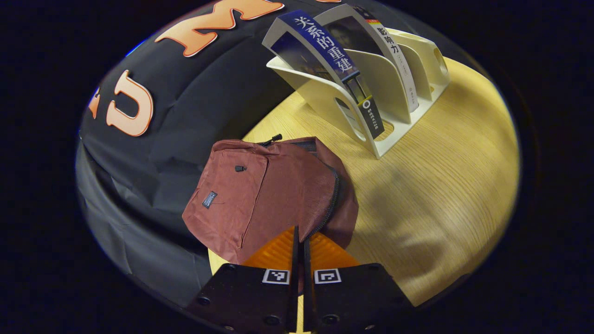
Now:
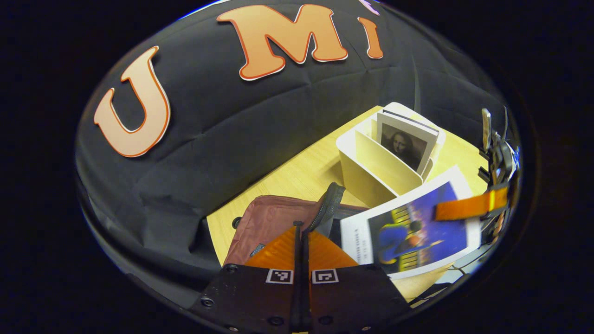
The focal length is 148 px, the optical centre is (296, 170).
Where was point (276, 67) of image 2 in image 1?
[210, 38]
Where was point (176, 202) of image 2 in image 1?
[180, 161]
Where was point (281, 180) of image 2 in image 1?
[266, 124]
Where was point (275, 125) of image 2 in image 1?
[233, 74]
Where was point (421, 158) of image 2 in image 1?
[371, 37]
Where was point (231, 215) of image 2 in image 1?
hidden
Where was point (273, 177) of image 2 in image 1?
[261, 123]
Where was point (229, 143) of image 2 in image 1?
[199, 101]
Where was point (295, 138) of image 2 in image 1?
[265, 80]
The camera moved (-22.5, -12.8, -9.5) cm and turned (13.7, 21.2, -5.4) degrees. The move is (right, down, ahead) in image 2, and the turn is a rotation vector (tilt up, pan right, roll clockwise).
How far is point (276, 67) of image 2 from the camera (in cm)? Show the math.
Match in image 1: (210, 38)
Lens distortion: too large to triangulate
Depth by eye ≈ 27.8 cm
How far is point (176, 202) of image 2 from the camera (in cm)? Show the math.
Match in image 1: (180, 161)
Lens distortion: too large to triangulate
Depth by eye ≈ 38.3 cm
